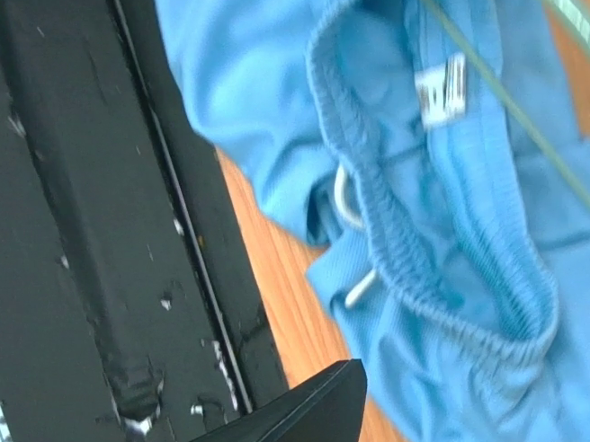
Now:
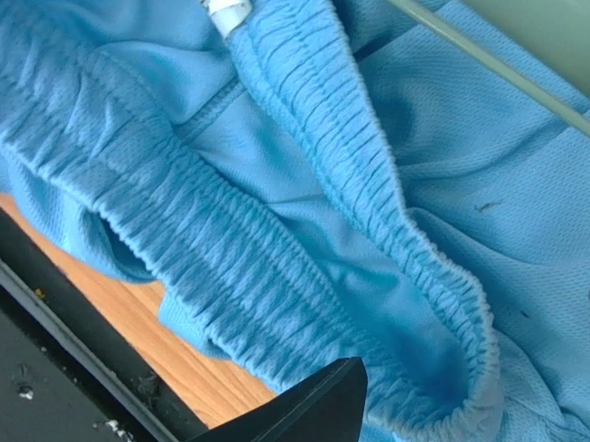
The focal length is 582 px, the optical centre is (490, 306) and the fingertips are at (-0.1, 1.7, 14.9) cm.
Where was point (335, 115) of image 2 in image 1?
[490, 177]
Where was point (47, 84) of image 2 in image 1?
[345, 109]
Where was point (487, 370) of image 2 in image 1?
[535, 349]
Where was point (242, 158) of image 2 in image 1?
[407, 190]
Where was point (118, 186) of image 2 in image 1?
[364, 172]
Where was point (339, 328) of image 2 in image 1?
[438, 304]
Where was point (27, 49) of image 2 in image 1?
[343, 91]
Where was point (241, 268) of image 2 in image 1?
[395, 243]
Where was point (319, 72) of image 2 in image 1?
[486, 153]
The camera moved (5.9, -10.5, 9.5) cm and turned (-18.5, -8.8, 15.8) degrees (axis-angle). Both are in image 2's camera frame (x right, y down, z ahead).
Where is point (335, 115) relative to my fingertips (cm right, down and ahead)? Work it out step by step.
Match in image 1: (490, 177)
Lens distortion: small
Corrected for the turn = (490, 177) rotated by (18.5, 8.8, -15.8) degrees = (517, -51)
Parallax in x = 517 - 335 = 182 px
Pixels from centre = 517 - 490 = 27 px
Depth = (focal length × move right - pixels from centre × move ahead) / parallax = (582 × 5.9 - 27 × 9.5) / 182 = (3433.8 - 256.5) / 182 = 3177.3 / 182 = 17.5 cm
Right of the camera = (x - centre x) × depth / focal length = (335 - 490) × 17.5 / 582 = -4.7 cm
Down from the camera = (y - centre y) × depth / focal length = (115 - 306) × 17.5 / 582 = -5.7 cm
Offset = (right, down, depth) - fingertips = (-4.7, -5.7, 17.5) - (-0.1, 1.7, 14.9) = (-4.6, -7.4, 2.6) cm
Between the fingers? no
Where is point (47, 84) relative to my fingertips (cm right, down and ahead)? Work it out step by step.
Match in image 1: (345, 109)
Lens distortion: small
Corrected for the turn = (345, 109) rotated by (18.5, 8.8, -15.8) degrees = (339, -75)
Parallax in x = 339 - 47 = 292 px
Pixels from centre = 339 - 490 = -151 px
Depth = (focal length × move right - pixels from centre × move ahead) / parallax = (582 × 5.9 - (-151) × 9.5) / 292 = (3433.8 - (-1434.5)) / 292 = 4868.3 / 292 = 16.7 cm
Right of the camera ≈ -12.9 cm
Down from the camera ≈ -6.4 cm
Offset = (right, down, depth) - fingertips = (-12.9, -6.4, 16.7) - (-0.1, 1.7, 14.9) = (-12.8, -8.1, 1.8) cm
Between the fingers? no
